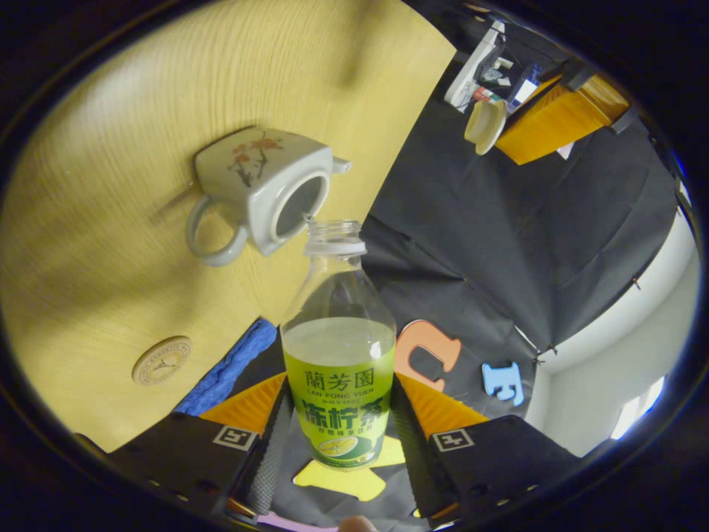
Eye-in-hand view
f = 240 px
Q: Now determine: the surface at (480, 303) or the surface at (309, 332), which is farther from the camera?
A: surface at (480, 303)
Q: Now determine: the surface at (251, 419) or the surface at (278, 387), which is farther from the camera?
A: surface at (278, 387)
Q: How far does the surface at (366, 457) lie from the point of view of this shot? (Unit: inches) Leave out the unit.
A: 4.1
